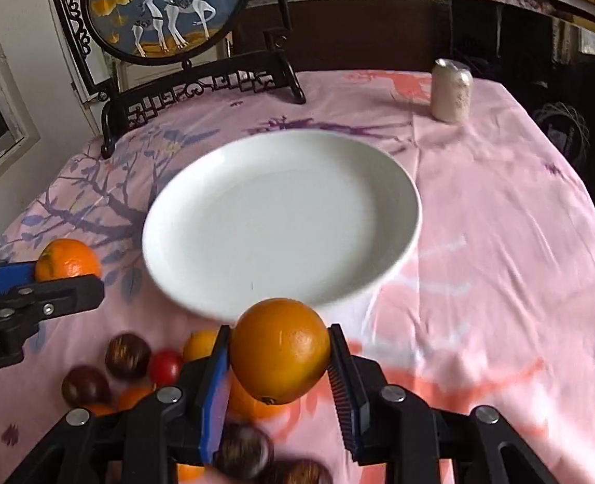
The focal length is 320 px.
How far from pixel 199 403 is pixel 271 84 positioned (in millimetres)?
606

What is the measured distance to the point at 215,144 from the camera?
17.23 inches

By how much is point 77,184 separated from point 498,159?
0.650 meters

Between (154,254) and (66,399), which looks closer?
(66,399)

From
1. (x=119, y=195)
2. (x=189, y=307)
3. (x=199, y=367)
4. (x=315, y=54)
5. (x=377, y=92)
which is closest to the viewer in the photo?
(x=199, y=367)

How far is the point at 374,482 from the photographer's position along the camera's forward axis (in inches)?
5.76

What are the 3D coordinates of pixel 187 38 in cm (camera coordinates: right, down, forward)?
(-19.1, -36.7, 46.4)

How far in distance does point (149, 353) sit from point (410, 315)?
0.201m

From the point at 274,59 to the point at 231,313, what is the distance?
1.643 feet

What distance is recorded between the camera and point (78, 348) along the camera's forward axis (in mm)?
232

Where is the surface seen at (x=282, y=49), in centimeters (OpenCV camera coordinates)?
(-2.4, -35.5, 51.1)

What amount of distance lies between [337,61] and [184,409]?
124.4 centimetres

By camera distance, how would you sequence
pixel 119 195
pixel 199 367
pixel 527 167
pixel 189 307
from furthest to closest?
pixel 119 195 > pixel 527 167 > pixel 189 307 > pixel 199 367

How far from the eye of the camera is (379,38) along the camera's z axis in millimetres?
960

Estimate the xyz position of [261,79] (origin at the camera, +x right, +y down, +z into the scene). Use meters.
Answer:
(-0.067, -0.315, 0.559)

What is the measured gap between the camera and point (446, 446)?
62 mm

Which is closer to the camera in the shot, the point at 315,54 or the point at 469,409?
the point at 469,409

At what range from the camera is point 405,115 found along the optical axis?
1.463ft

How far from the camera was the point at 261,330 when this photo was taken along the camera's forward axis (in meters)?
0.102

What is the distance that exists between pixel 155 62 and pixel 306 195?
1.354 feet

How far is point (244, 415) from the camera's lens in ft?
0.550

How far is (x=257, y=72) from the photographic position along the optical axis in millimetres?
543

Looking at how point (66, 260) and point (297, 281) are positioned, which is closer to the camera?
point (66, 260)
